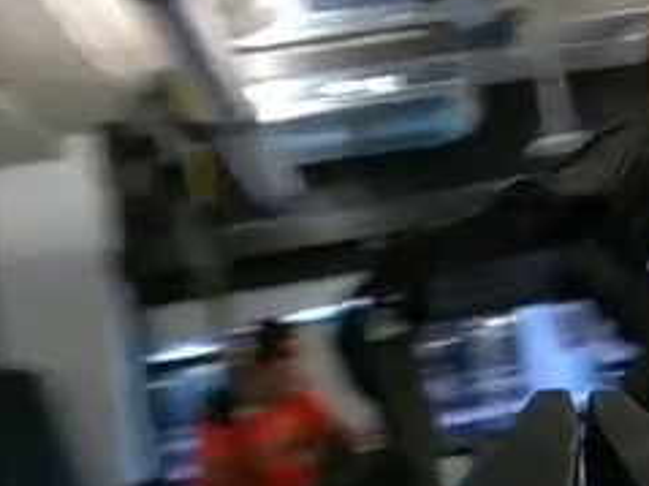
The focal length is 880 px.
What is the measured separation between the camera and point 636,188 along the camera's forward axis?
56.5 centimetres

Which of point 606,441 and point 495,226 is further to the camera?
point 495,226

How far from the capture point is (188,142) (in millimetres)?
4550

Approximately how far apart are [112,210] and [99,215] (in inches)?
3.14

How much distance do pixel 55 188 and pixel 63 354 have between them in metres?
0.790

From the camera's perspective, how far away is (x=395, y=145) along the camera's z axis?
204.51 inches

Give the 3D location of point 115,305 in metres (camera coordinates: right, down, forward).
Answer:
(-0.896, 0.282, 4.177)

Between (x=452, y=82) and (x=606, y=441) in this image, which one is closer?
(x=606, y=441)

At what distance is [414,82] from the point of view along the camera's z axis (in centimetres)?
461.9

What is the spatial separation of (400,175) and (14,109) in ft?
6.503

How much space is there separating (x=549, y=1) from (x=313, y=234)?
186.0 cm

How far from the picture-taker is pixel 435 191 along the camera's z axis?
5.115m

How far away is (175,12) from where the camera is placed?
3354mm

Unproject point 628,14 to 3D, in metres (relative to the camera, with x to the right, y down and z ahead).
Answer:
(1.545, -1.173, 4.341)

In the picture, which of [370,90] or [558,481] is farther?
[370,90]

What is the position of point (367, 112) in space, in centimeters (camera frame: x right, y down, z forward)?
(25.8, -71.6, 494.4)

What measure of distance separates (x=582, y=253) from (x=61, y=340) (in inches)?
148.30

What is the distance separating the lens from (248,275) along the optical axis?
5.079m

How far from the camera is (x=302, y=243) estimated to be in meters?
5.131

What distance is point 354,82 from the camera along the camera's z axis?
4.599 meters

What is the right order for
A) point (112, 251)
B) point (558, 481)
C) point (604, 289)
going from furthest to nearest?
1. point (112, 251)
2. point (604, 289)
3. point (558, 481)

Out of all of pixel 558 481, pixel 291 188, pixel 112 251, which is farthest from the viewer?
pixel 291 188

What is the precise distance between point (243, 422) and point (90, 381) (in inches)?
75.57
